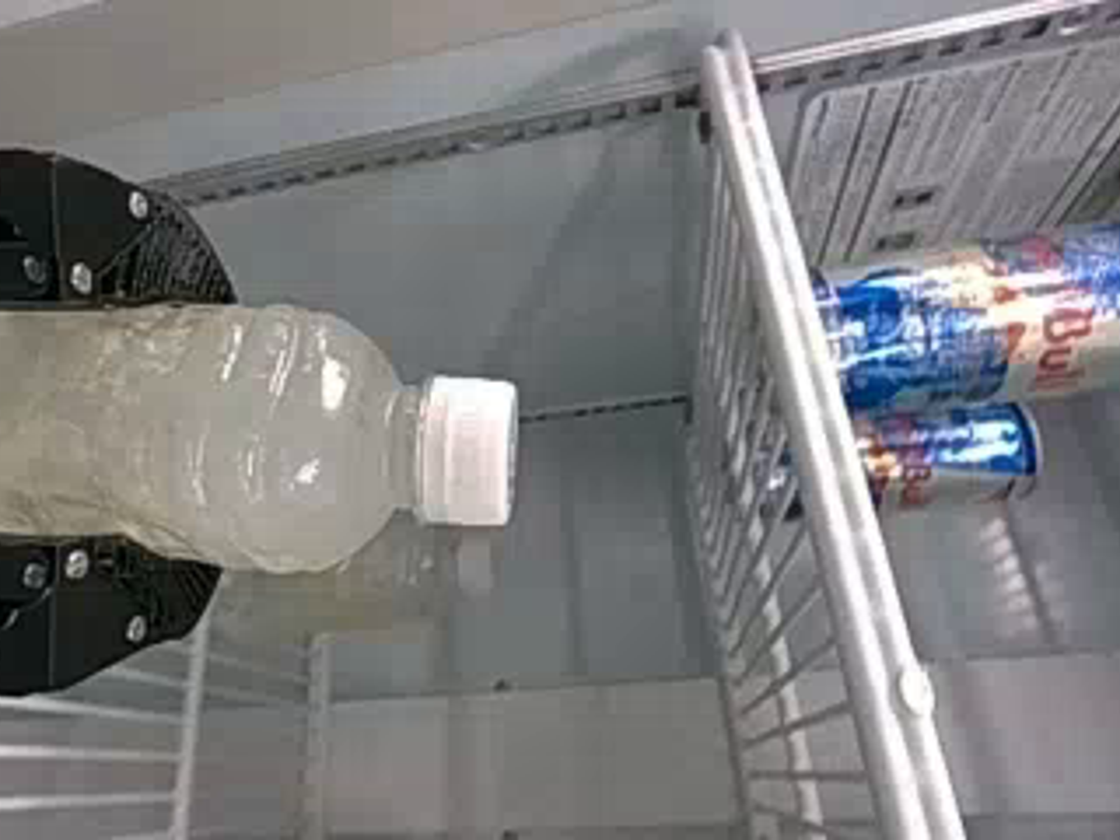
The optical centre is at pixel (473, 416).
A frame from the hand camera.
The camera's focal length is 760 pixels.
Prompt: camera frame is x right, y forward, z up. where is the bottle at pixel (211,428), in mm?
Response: (-47, 137, -2)

